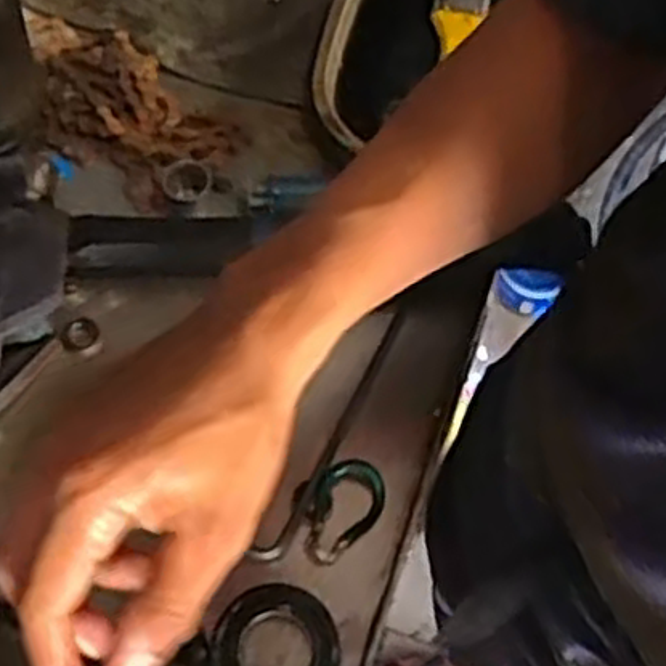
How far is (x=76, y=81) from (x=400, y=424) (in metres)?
0.301

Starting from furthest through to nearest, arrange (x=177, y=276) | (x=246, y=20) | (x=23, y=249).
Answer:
1. (x=246, y=20)
2. (x=177, y=276)
3. (x=23, y=249)

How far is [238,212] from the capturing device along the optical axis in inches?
24.40

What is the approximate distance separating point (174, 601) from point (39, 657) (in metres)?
0.050

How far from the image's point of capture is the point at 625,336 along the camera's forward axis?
394 mm

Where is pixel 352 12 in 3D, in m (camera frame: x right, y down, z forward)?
(0.013, -0.214, 0.686)

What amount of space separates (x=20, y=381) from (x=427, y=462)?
22.6cm

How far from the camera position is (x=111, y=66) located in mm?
671

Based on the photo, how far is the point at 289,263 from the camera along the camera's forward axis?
1.353 ft

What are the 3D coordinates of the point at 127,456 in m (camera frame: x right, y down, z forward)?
(-0.071, 0.042, 0.373)

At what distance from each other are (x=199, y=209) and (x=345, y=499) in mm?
185

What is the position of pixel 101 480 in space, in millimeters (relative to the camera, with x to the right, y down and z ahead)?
(-79, 50, 370)

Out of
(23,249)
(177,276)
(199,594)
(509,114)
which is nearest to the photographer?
(199,594)

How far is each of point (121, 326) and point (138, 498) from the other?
24.6 cm

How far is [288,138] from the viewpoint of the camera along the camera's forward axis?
0.665 metres

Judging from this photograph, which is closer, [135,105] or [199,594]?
[199,594]

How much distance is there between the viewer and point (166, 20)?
2.263 feet

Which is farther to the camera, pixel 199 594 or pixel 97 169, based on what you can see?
pixel 97 169

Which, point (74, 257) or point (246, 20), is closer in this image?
point (74, 257)

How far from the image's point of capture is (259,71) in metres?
0.687

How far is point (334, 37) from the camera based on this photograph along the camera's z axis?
2.212 ft

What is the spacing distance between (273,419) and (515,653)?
0.260m

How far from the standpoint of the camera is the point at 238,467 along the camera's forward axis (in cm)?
38.8
